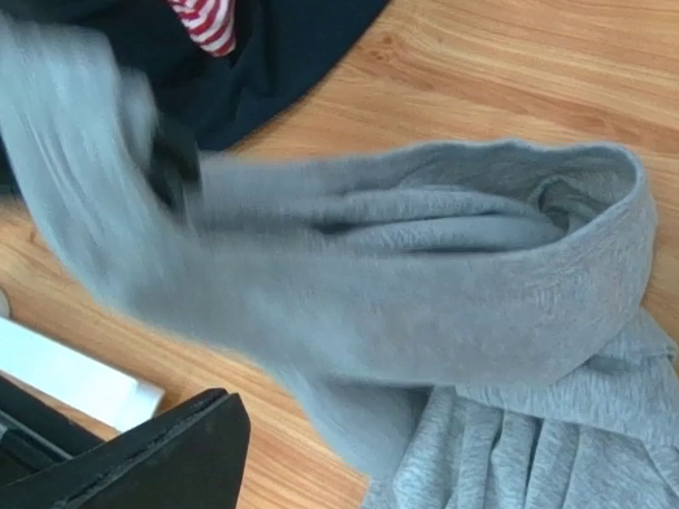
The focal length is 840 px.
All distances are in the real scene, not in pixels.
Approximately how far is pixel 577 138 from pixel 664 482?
7.09 inches

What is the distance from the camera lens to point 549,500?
13.79 inches

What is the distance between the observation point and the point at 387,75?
49.2cm

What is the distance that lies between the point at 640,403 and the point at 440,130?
0.641ft

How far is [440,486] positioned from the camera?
1.252 ft

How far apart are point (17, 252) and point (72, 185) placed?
1.526 feet

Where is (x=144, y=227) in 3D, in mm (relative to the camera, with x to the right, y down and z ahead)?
(-37, -5, 171)

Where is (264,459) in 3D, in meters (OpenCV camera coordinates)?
(-0.039, 0.111, 0.459)

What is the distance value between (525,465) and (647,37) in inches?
8.89

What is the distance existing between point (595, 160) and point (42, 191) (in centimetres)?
23.4

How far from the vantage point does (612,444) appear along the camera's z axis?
34.3 centimetres

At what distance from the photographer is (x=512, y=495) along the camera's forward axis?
36.3cm

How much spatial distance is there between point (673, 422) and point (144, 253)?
246mm

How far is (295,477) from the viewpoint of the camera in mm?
446

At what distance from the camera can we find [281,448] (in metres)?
0.455

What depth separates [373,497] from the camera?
404mm

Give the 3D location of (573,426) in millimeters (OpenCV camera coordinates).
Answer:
(103, 76, 354)

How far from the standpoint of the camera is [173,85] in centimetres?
55.5
